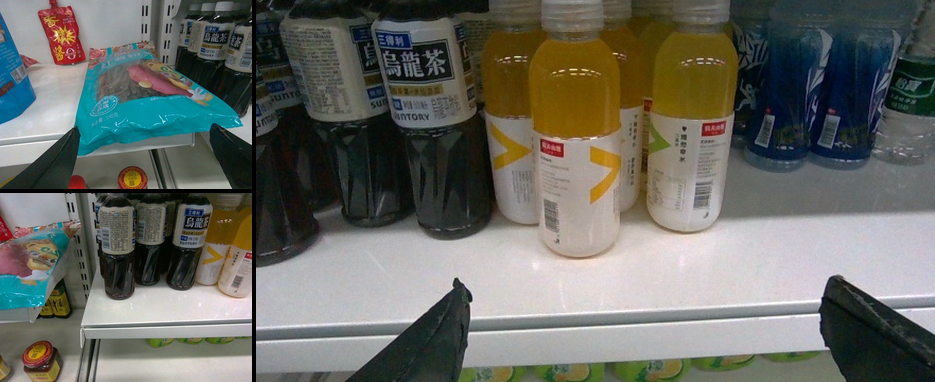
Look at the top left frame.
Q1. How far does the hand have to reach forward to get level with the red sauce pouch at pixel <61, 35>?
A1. 0.394 meters from the fingertips.

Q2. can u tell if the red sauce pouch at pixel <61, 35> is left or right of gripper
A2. The red sauce pouch at pixel <61, 35>? left.

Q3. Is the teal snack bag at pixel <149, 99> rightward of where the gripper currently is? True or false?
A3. true

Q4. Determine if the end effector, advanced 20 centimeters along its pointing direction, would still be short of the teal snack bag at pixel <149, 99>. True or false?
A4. false

